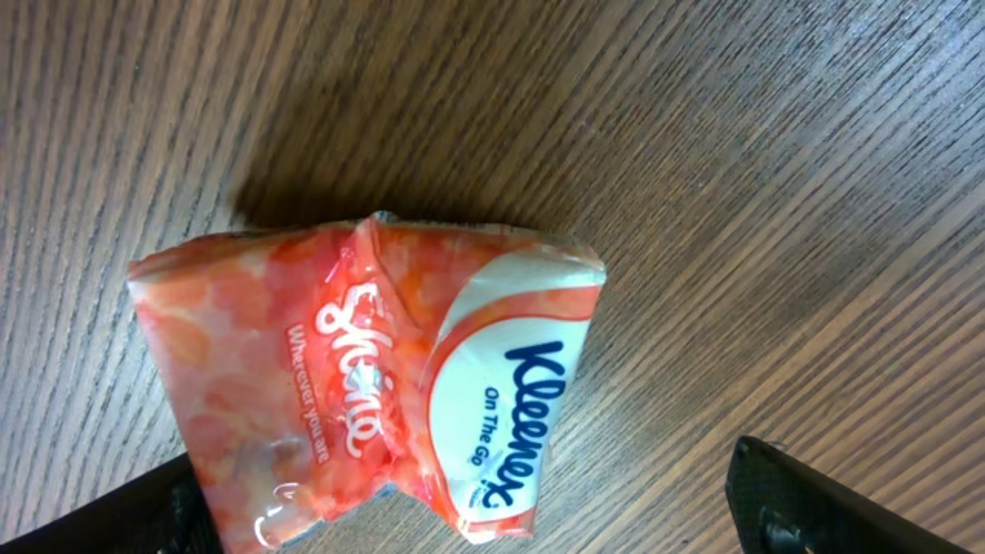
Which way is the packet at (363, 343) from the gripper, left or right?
Looks like left.
